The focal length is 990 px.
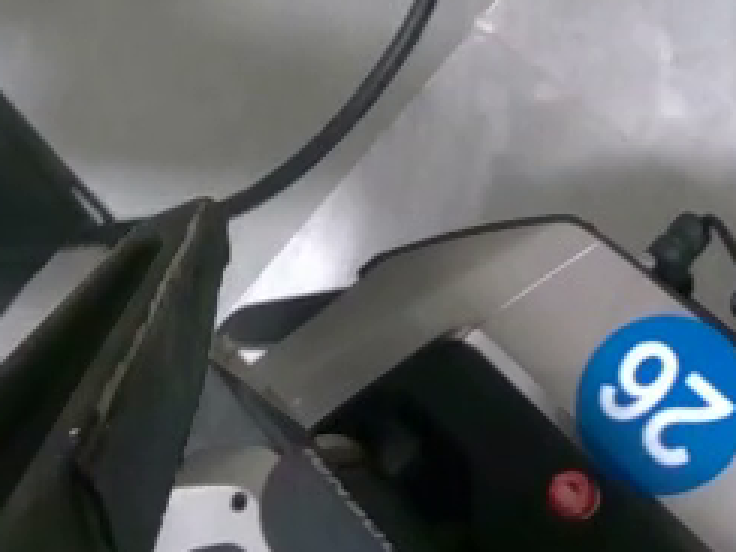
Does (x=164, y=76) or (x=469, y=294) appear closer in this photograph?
(x=469, y=294)

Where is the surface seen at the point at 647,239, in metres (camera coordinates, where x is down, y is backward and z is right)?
(-0.030, -0.798, 0.234)

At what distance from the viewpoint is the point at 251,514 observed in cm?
38.2

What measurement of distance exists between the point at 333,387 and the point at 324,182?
1.252 ft

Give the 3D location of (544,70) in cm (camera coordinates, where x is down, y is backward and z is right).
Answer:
(-19.1, -89.6, 16.5)

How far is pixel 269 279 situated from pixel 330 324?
0.36m

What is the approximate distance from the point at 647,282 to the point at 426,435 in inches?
6.50

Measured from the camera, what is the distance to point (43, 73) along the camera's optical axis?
763 millimetres

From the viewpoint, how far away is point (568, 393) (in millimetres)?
547

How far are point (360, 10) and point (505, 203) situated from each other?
213 millimetres

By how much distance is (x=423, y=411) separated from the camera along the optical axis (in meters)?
0.60

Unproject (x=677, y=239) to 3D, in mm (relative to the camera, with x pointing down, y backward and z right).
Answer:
(-22, -572, 187)

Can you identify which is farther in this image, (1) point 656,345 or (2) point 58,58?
(2) point 58,58

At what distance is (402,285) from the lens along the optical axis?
63.7cm

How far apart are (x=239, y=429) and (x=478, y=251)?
235 millimetres

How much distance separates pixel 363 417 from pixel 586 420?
6.02 inches

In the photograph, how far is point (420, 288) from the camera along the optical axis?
62.5cm

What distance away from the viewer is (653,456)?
1.675 ft

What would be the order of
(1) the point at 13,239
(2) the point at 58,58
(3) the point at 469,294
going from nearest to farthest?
(1) the point at 13,239 < (3) the point at 469,294 < (2) the point at 58,58

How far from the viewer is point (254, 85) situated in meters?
0.87

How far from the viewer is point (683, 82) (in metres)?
0.82

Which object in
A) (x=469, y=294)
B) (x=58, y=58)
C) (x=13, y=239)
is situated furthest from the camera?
(x=58, y=58)
